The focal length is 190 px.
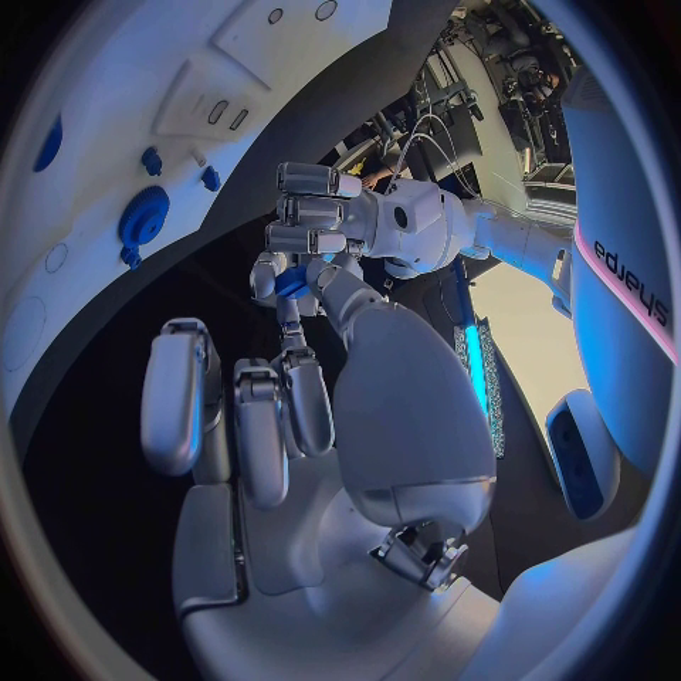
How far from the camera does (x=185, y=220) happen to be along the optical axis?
209 mm

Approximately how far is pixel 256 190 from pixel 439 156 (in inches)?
51.73

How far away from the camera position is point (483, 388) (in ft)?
1.575

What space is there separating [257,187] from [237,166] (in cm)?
15.5

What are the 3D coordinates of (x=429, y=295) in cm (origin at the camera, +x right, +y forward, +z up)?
(124.0, 234.6, 48.4)

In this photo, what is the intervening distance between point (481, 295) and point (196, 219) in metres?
2.587

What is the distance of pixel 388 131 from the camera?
2.998 ft

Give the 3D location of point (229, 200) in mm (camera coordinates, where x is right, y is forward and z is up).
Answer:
(-207, 296, 217)

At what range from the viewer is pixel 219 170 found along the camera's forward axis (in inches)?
7.52

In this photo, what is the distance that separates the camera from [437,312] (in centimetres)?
212.0

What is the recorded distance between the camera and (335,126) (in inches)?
14.02

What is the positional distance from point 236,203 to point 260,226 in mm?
927

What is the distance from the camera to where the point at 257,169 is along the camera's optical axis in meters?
0.285

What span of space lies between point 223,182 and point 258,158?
7.4 cm

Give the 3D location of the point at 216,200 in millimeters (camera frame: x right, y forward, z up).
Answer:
(-204, 254, 192)

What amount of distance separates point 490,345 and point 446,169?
1.142 m

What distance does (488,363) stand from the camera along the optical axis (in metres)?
0.488

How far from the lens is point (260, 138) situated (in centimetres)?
20.4
